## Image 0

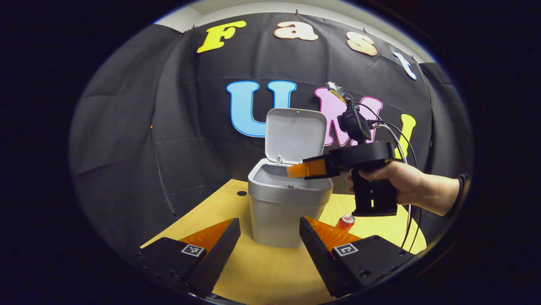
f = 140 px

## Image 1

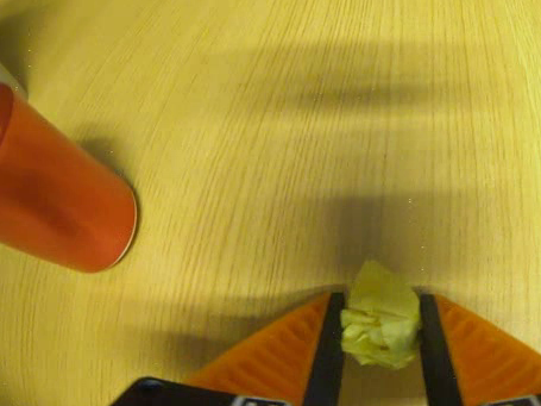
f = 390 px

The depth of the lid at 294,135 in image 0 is 42.2 cm.
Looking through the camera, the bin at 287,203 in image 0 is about 28.6 cm away.
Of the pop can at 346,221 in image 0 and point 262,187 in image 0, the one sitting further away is the pop can at 346,221 in image 0.
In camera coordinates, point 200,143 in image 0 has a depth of 71.1 cm.
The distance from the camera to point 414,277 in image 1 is 14.6 cm.
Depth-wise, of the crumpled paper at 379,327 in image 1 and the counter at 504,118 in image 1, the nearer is the crumpled paper.
